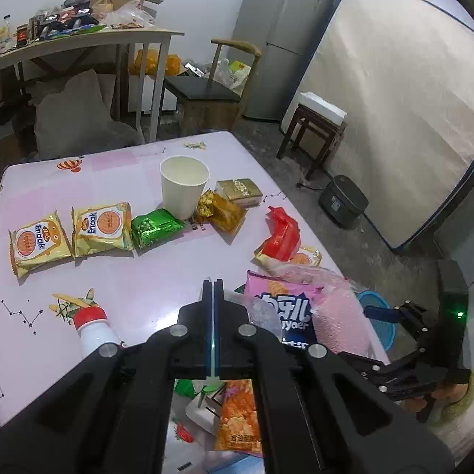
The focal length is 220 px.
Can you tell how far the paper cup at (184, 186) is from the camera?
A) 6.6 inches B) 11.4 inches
B) 11.4 inches
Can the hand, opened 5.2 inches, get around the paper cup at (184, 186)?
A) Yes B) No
A) Yes
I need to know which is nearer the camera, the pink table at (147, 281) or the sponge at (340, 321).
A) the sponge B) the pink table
A) the sponge
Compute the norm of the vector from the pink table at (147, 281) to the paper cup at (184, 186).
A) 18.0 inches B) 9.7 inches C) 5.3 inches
C) 5.3 inches
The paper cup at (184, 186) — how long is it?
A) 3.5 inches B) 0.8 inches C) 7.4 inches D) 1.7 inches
A) 3.5 inches
